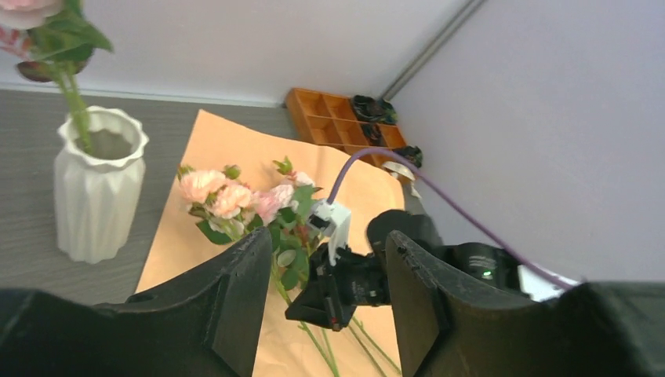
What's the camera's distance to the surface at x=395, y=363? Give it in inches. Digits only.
25.5
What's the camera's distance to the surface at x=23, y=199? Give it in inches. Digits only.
18.0
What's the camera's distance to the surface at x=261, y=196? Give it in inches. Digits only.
20.4
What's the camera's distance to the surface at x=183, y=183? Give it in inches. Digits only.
17.6
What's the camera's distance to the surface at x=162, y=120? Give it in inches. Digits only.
25.4
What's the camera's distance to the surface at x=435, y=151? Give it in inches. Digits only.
37.2
